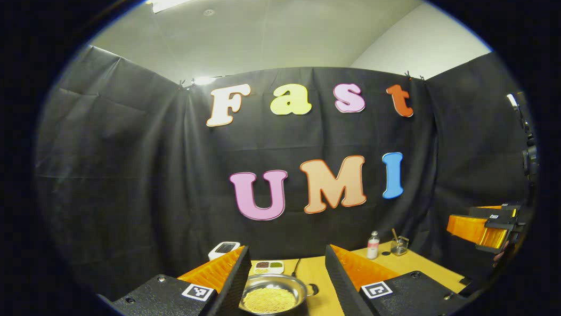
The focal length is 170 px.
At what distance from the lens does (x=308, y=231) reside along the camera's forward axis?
824mm

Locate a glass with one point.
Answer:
[398,246]

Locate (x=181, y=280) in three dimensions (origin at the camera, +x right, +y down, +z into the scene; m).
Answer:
(-0.057, 0.075, 0.059)

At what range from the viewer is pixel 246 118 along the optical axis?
953 mm

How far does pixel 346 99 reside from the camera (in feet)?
2.966

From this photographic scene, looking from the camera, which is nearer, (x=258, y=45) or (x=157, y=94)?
(x=157, y=94)

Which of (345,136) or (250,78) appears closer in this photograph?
(345,136)

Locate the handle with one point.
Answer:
(312, 290)

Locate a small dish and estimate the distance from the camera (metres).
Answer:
[268, 266], 0.725 metres

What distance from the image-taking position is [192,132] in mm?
982

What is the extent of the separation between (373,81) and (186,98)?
4.378 feet

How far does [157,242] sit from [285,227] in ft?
2.304

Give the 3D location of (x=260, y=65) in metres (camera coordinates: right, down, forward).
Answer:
(-0.173, -0.879, 1.229)

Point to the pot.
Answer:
(270, 294)

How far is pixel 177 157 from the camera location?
2.998 feet

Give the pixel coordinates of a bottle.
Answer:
[372, 244]

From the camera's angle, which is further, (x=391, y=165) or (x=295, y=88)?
(x=295, y=88)

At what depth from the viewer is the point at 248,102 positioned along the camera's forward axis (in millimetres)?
974

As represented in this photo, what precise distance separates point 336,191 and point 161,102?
1.228 meters

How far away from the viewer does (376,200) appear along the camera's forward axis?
0.821m

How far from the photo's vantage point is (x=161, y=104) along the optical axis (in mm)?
852

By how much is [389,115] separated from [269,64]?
1.024m
